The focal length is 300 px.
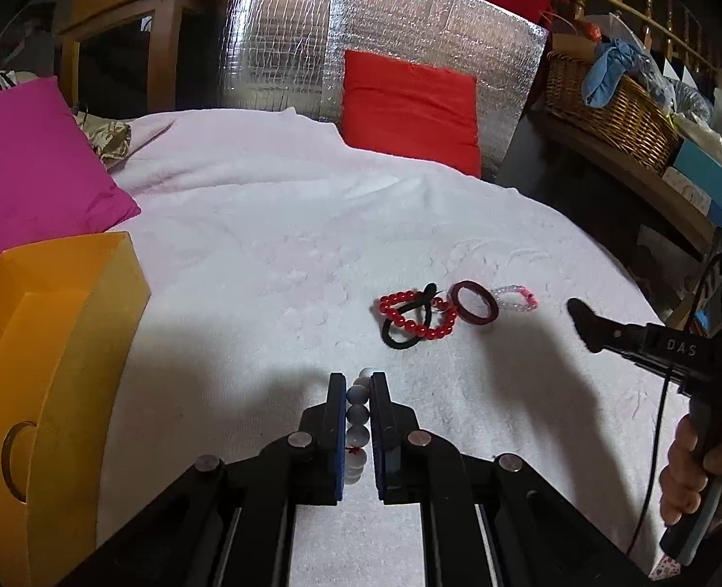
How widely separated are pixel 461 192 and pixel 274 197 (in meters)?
0.343

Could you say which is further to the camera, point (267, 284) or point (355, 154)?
point (355, 154)

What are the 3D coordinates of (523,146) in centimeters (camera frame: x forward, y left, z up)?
(89.3, -60.5, 55.2)

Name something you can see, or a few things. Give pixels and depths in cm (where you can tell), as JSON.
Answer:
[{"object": "silver foil panel", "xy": [382, 35]}, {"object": "pale blanket", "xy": [266, 244], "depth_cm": 28.3}]

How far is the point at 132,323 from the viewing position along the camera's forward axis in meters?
0.170

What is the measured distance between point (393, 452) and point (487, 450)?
0.135 meters

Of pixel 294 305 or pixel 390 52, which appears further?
pixel 390 52

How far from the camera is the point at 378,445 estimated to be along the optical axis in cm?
7.7

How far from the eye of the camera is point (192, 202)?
13.44 inches

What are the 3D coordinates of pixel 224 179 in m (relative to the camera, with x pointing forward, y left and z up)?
(0.393, 0.205, 0.174)

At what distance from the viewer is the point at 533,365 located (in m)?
0.227

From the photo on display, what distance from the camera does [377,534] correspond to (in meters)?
0.120

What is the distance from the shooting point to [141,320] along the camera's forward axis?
185mm

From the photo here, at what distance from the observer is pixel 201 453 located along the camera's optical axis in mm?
133

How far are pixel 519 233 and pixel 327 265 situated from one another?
33.9 centimetres

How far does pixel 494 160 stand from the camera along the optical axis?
922mm

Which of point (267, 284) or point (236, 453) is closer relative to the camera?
point (236, 453)

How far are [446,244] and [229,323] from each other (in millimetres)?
255
